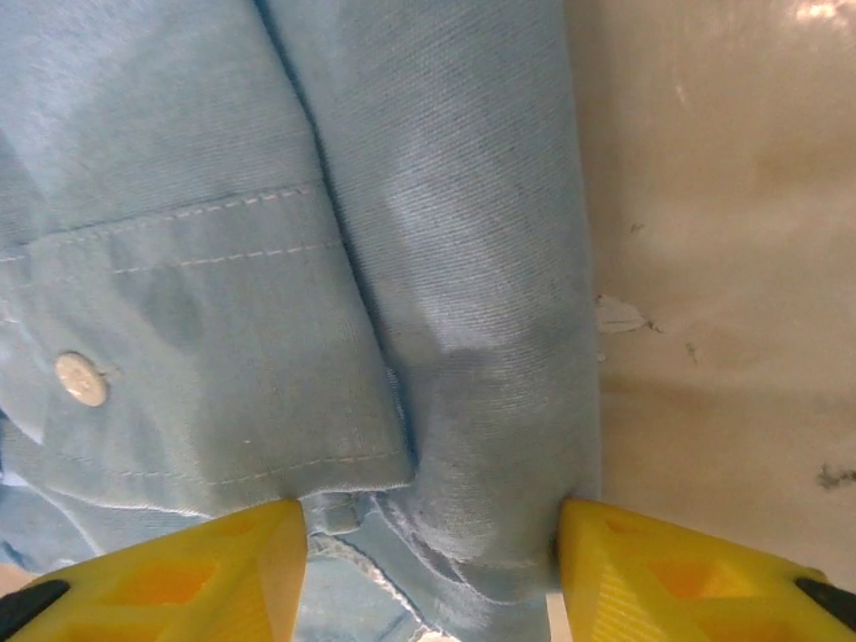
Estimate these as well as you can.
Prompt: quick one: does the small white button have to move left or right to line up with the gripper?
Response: Right.

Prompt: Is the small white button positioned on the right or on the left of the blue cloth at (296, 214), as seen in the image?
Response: Left.

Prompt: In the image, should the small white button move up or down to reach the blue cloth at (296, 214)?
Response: Up.

